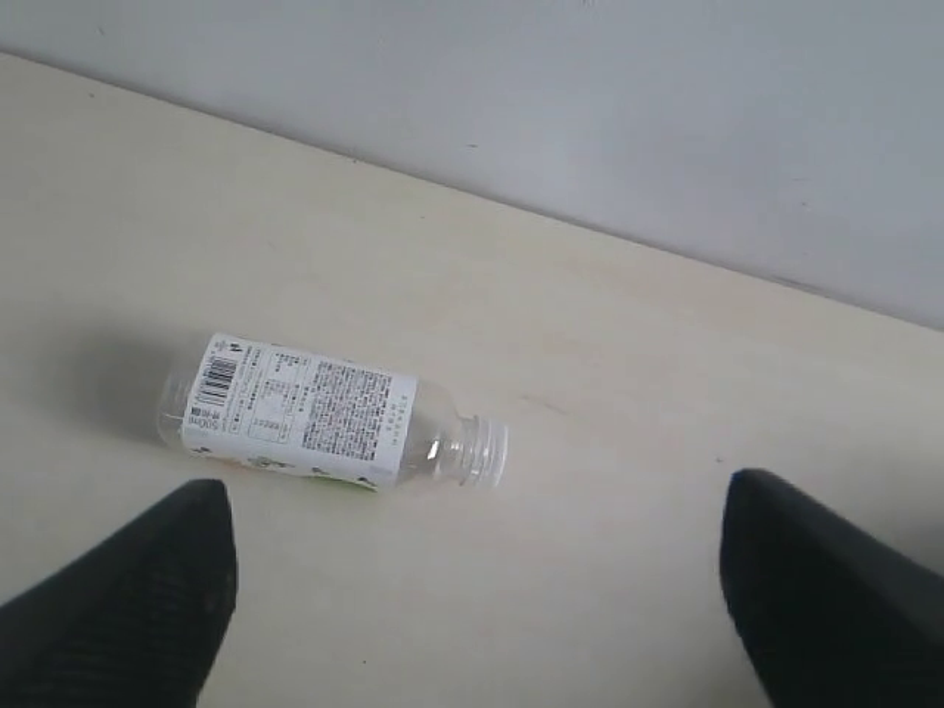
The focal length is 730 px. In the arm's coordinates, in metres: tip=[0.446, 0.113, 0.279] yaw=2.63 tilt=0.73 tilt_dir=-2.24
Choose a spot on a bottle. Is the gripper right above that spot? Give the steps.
Bottle: at (325, 418)
Spot straight below the gripper: (376, 578)
Error right in the image: about -0.034 m
Error up in the image: about 0.075 m
Image right, in the arm's axes = (cos(yaw), sin(yaw)) = (cos(2.63), sin(2.63)) = (-0.872, 0.490)
Image up, in the arm's axes = (-sin(yaw), cos(yaw)) = (-0.490, -0.872)
Move = error right * image right + error up * image up = -0.034 * (-0.872, 0.490) + 0.075 * (-0.490, -0.872) = (-0.007, -0.082) m
Goal = tip + move = (0.446, 0.113) + (-0.007, -0.082) = (0.439, 0.031) m
Distance to move = sqrt((-0.007)^2 + (-0.082)^2) = 0.082 m
Lined up (within 0.02 m)? 0.082 >= 0.02, so no
